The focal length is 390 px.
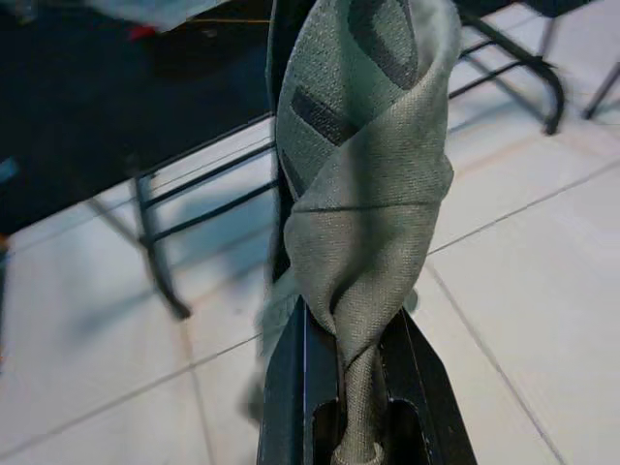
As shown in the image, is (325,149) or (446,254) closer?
(325,149)

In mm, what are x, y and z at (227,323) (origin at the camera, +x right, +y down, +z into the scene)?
(-187, 217, 863)

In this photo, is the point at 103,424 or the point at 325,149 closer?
the point at 325,149

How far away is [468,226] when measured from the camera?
877 mm

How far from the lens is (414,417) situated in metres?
0.066

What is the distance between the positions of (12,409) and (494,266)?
42.91 inches

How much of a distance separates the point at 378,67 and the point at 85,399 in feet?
3.271

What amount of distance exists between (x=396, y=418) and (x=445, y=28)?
70 mm

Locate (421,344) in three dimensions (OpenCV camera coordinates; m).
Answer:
(0.022, 0.024, 0.077)

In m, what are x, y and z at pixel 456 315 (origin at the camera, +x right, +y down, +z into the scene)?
(0.290, 0.181, 0.782)

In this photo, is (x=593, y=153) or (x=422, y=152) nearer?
(x=422, y=152)

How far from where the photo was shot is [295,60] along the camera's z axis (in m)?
0.078

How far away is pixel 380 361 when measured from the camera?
75 mm

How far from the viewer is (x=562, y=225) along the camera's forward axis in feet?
2.759

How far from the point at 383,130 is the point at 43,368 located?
3.572 feet

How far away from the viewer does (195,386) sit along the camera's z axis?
806mm

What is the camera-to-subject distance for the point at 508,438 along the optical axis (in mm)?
660

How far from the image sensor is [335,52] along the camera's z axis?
0.074 m

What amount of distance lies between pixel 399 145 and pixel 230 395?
32.22 inches

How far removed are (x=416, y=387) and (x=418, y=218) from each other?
0.031m

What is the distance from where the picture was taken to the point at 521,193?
2.947 feet
